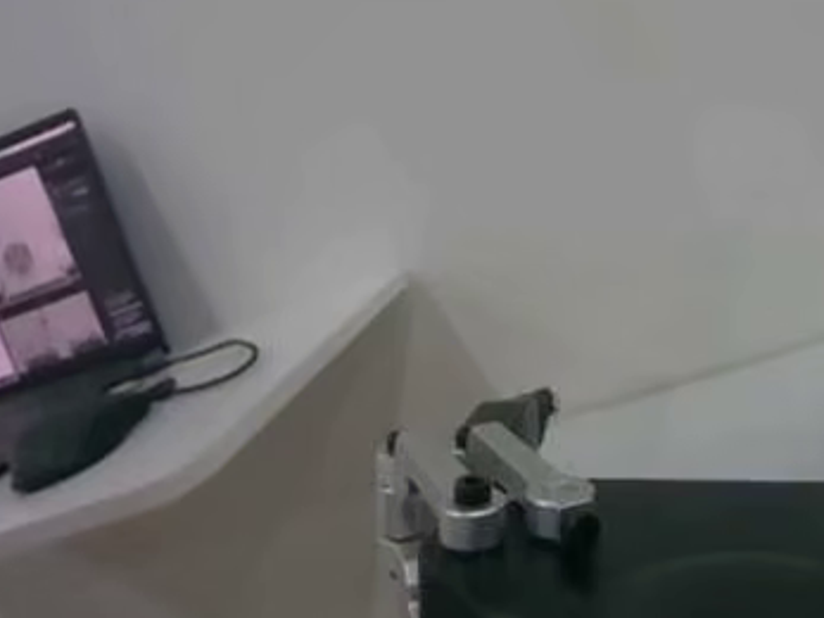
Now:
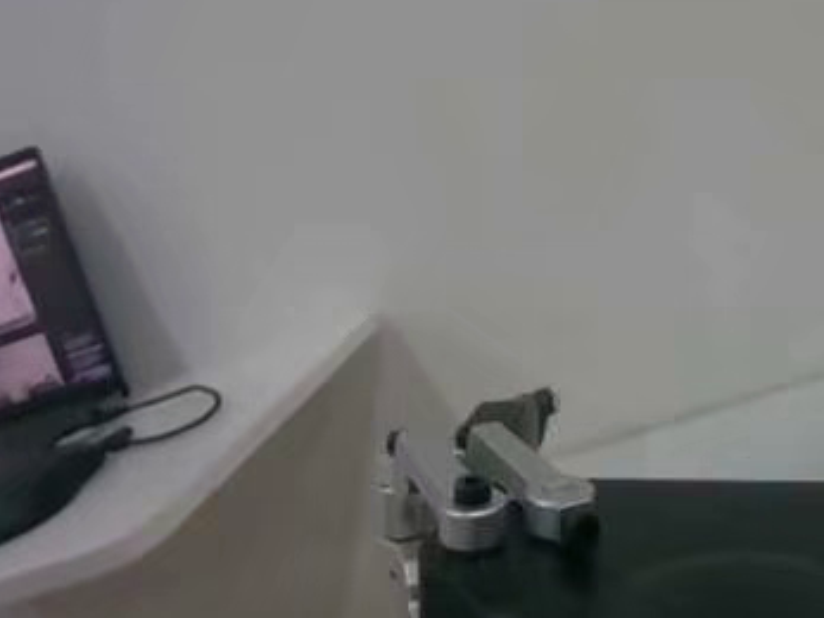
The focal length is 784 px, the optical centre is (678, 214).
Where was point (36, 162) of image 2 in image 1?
[74, 124]
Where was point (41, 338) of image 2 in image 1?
[84, 296]
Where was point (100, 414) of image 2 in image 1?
[143, 368]
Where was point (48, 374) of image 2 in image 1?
[92, 331]
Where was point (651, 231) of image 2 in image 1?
[676, 188]
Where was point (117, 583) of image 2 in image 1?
[162, 534]
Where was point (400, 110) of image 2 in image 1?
[426, 69]
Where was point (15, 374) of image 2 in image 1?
[61, 331]
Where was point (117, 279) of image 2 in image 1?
[154, 239]
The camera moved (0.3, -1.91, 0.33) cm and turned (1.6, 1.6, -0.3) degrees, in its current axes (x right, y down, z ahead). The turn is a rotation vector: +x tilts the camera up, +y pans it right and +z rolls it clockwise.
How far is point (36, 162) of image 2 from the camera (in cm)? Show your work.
Same point in image 1: (74, 124)
Lens distortion: too large to triangulate
Estimated depth ≈ 71.2 cm
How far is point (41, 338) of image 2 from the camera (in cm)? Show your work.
Same point in image 1: (84, 296)
Lens distortion: too large to triangulate
Estimated depth ≈ 73.3 cm
